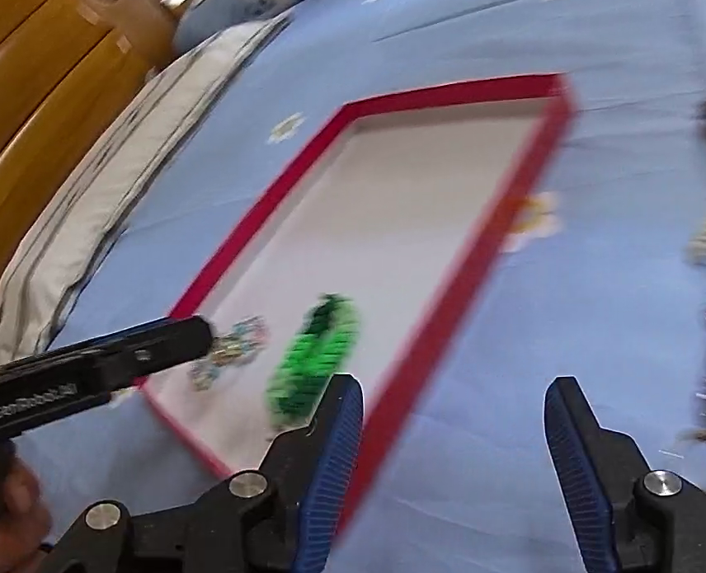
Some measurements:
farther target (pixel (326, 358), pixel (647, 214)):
pixel (326, 358)
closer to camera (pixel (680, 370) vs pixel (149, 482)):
pixel (680, 370)
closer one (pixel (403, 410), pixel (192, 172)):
pixel (403, 410)
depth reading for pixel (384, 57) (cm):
50.2
